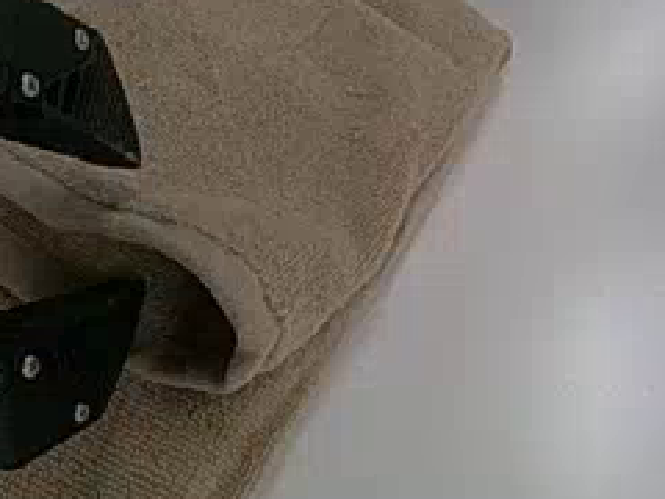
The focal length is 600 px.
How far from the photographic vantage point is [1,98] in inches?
5.28

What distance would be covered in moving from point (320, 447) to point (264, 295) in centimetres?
6.0

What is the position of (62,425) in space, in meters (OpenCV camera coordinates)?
(-0.061, 0.040, 0.140)

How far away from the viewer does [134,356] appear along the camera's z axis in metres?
0.19

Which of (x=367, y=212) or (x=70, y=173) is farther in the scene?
(x=367, y=212)

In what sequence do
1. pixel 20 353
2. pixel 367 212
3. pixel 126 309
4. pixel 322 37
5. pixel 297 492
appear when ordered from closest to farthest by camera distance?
pixel 20 353
pixel 126 309
pixel 297 492
pixel 367 212
pixel 322 37

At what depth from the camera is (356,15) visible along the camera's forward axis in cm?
29.7

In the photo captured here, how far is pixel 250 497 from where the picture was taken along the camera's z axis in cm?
19.0

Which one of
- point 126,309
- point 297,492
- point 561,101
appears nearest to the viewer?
point 126,309

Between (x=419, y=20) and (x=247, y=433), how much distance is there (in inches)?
8.83

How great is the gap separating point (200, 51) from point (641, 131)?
0.903 ft

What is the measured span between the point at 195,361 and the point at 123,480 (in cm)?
3.9

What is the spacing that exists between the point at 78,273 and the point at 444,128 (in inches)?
6.73

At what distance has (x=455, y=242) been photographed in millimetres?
271

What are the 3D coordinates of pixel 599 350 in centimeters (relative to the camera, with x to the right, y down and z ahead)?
(12.3, 4.6, 27.4)

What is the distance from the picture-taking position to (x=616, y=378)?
27.1 centimetres

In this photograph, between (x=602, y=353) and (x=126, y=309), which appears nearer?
(x=126, y=309)

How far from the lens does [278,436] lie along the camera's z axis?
199 mm

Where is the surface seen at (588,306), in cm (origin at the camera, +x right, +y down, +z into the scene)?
(12.2, 2.7, 28.5)

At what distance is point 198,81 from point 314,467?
158 mm

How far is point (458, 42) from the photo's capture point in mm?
312

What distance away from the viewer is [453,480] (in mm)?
220

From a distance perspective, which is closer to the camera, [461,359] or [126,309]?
[126,309]
